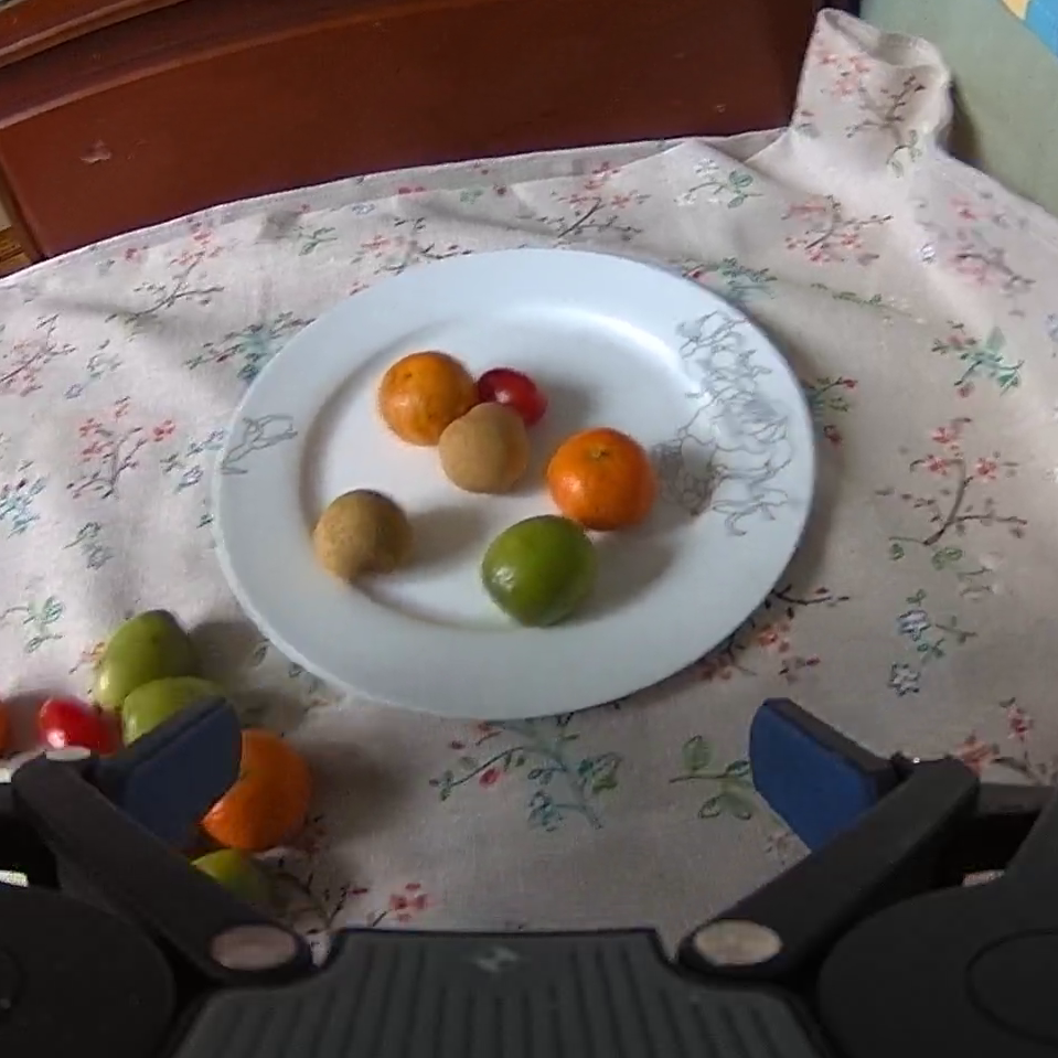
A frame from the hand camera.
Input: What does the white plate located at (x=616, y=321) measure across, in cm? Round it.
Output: It measures about 20cm.
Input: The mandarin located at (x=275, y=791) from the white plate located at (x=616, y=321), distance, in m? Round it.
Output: Just about 0.21m.
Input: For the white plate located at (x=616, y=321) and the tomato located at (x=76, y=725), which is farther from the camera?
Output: The white plate is farther.
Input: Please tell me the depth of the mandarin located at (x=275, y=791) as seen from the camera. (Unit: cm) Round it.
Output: Around 20cm.
